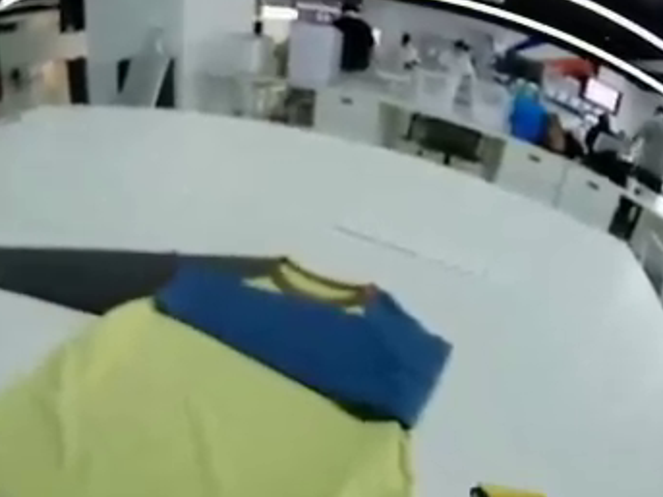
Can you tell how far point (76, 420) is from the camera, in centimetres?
Close to 26.6 cm.
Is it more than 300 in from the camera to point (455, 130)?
No
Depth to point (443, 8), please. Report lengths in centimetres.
Estimated at 569.5 cm.
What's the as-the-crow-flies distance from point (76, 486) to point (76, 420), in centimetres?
Approximately 6.5 cm.
